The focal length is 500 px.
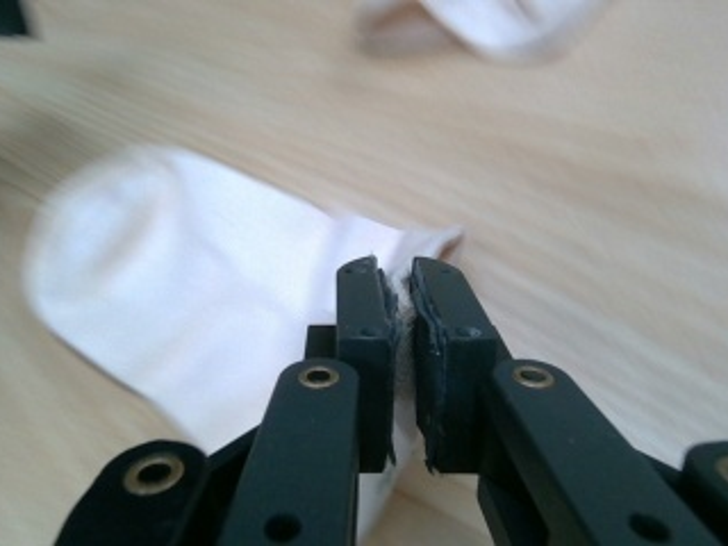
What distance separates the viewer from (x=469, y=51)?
198 mm

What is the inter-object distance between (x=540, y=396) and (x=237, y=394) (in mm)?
95

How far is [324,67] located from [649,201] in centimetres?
14.4

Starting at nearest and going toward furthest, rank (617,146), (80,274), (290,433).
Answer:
(290,433) < (617,146) < (80,274)

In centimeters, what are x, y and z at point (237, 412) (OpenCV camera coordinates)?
(-3.4, 3.8, 13.2)

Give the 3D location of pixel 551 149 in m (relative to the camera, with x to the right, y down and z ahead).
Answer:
(0.061, -0.040, 0.161)

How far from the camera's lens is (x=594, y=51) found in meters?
0.18

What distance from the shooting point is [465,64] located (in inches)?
7.67

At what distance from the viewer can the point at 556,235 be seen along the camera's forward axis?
0.14 m

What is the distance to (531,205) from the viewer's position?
0.497 ft

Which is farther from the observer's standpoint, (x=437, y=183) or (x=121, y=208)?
(x=121, y=208)

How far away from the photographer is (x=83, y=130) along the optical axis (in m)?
0.24

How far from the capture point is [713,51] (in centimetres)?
16.6

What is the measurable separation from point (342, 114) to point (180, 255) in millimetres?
83

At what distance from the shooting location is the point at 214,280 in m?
0.17

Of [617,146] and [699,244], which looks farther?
[617,146]

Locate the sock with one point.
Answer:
(205, 308)

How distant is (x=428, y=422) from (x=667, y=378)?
0.229ft
